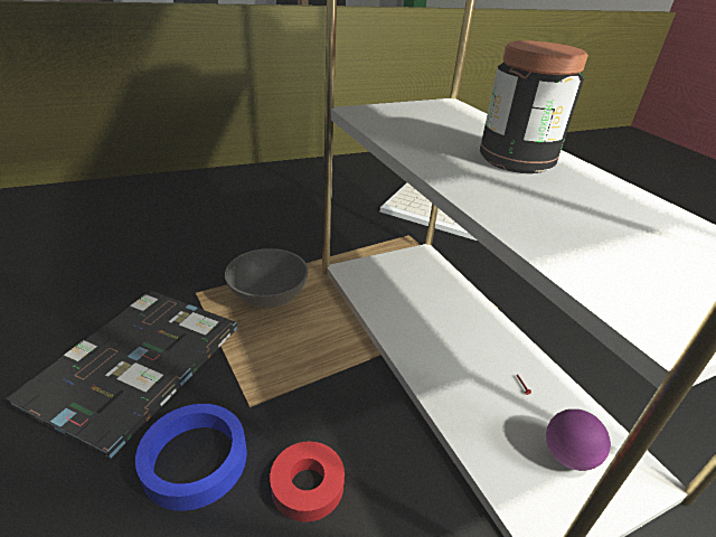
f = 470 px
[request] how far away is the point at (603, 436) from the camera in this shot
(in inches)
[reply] 16.9in
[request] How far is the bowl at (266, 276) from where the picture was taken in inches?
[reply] 27.2in
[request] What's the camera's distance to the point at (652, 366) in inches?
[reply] 9.8in
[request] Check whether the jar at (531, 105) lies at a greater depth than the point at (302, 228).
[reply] nope
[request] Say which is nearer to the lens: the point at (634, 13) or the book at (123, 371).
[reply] the book at (123, 371)
